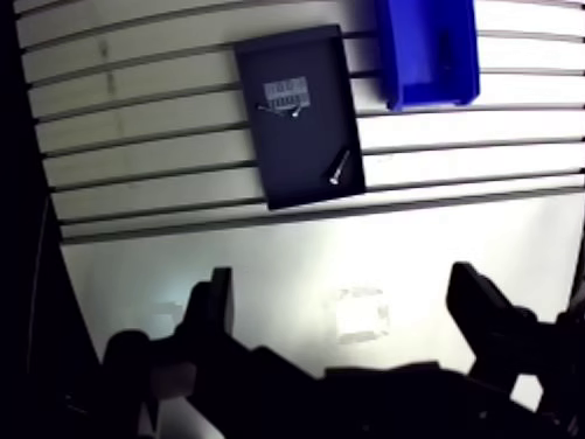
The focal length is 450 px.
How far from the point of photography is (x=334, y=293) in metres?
0.625

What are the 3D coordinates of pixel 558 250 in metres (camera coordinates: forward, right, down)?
(0.620, 0.424, 0.048)

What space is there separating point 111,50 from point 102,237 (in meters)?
0.256

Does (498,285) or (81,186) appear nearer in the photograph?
(81,186)

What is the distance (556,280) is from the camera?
640 millimetres

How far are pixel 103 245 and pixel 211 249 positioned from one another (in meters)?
0.154

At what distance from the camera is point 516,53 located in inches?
20.55

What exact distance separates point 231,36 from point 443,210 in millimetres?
356

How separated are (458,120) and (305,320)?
13.86 inches

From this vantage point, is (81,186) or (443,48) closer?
(443,48)

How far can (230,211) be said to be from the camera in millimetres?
587

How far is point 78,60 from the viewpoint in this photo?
0.499 metres

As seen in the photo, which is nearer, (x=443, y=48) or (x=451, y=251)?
(x=443, y=48)

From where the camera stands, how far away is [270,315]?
0.634 m

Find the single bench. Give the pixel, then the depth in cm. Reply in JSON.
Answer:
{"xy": [145, 152], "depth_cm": 55.1}

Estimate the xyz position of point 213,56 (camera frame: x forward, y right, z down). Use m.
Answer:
(0.512, -0.094, -0.198)

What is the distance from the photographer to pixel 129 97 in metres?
0.523

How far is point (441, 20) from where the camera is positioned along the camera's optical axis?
0.504m
